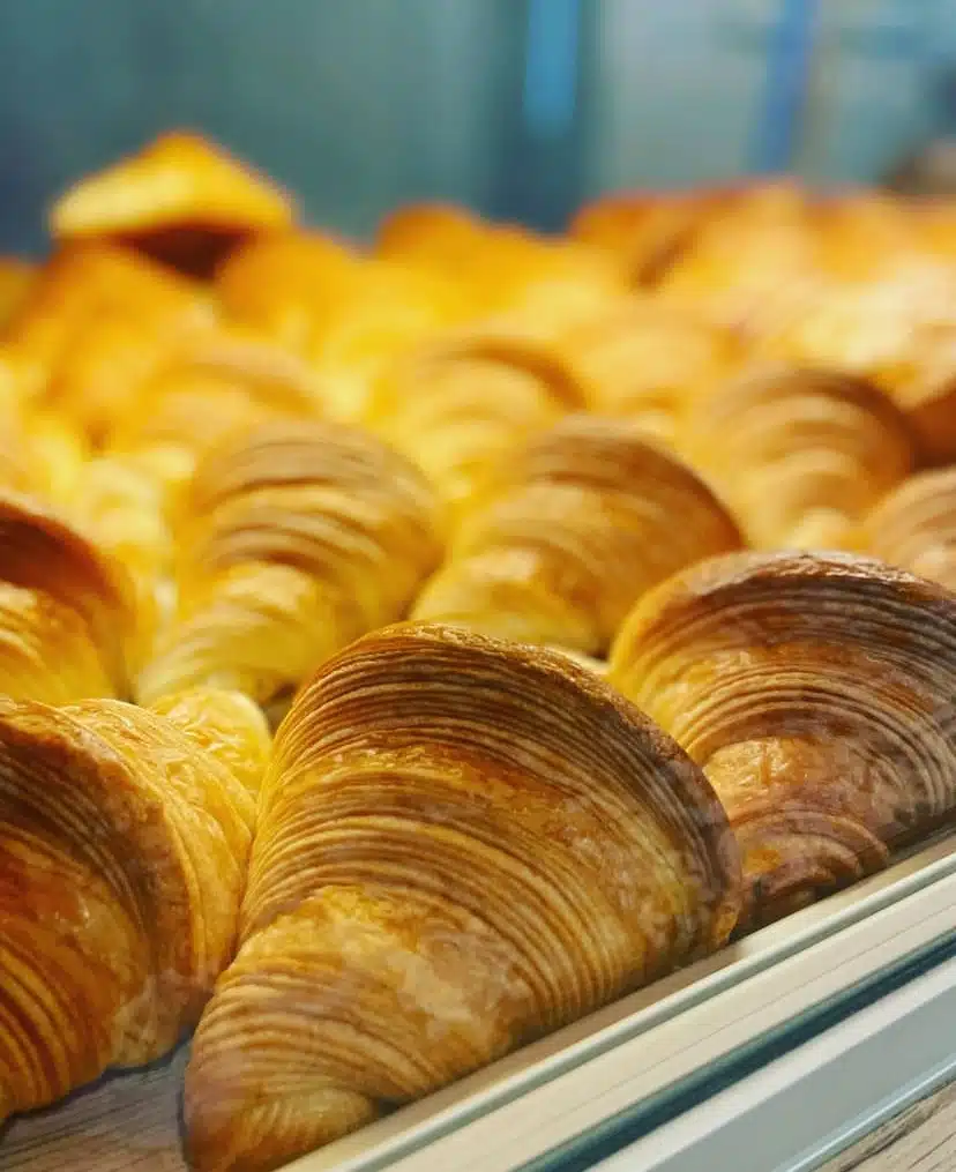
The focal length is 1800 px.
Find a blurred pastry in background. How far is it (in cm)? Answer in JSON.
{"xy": [173, 204], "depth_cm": 86.8}
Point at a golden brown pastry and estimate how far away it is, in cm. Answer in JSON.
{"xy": [575, 537], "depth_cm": 55.3}
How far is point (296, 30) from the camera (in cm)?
90.6
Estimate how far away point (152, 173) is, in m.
0.866
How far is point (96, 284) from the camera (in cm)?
79.7
